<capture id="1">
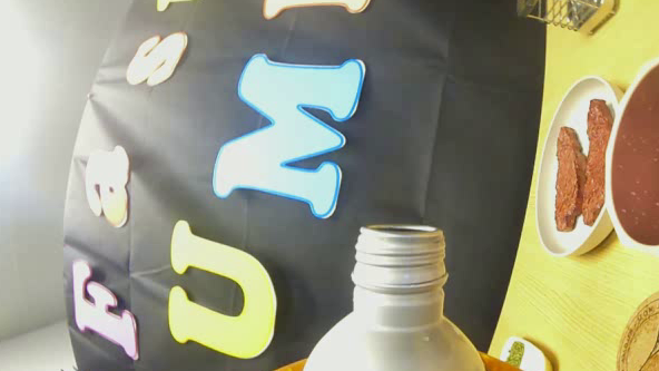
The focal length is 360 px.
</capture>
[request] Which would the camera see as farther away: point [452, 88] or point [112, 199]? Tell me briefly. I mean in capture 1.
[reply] Point [112, 199], by depth.
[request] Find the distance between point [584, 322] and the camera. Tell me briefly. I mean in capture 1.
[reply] Somewhere near 23.7 cm.
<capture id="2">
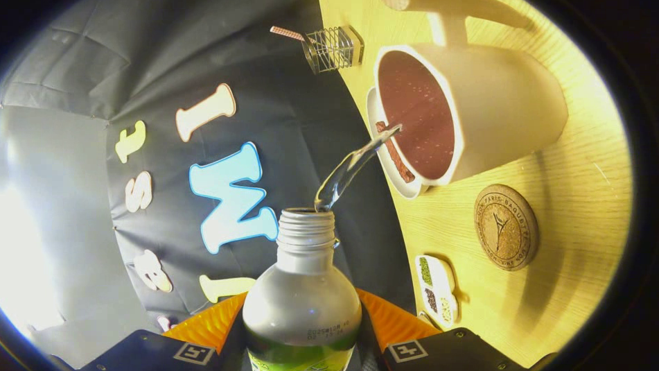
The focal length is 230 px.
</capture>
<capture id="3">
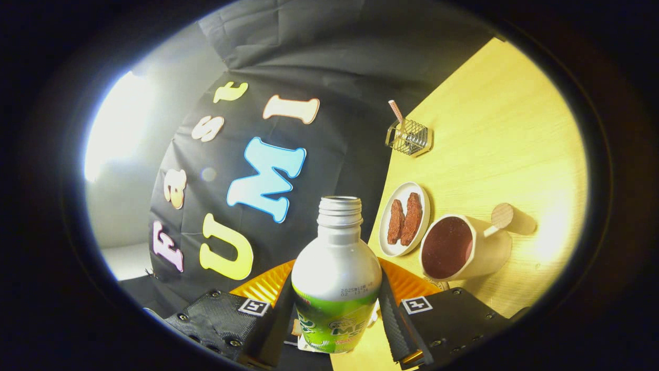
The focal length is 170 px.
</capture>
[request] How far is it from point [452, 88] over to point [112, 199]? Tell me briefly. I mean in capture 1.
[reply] Roughly 88.8 cm.
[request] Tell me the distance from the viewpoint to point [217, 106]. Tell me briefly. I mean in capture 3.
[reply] About 77.6 cm.
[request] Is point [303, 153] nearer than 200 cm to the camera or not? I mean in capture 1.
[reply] Yes
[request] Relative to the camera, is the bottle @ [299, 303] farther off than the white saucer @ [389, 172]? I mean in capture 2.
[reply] No
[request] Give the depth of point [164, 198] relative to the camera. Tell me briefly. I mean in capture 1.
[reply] About 79.3 cm from the camera.
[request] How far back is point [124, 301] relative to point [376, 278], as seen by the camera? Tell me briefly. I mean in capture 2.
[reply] Approximately 16.4 cm.
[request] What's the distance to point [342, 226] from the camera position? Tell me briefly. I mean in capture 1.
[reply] Roughly 64.5 cm.
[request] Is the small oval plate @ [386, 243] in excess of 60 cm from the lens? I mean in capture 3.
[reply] No
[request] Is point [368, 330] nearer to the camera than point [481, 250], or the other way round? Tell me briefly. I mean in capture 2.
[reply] Going with point [368, 330].
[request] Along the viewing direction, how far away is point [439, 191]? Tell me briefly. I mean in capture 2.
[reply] Depth: 28.9 cm.
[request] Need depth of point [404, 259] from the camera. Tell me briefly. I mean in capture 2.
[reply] 57.8 cm, roughly.
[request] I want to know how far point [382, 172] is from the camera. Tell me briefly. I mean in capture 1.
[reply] Close to 63.4 cm.
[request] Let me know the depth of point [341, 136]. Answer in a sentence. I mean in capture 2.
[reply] It's roughly 63.3 cm from the lens.
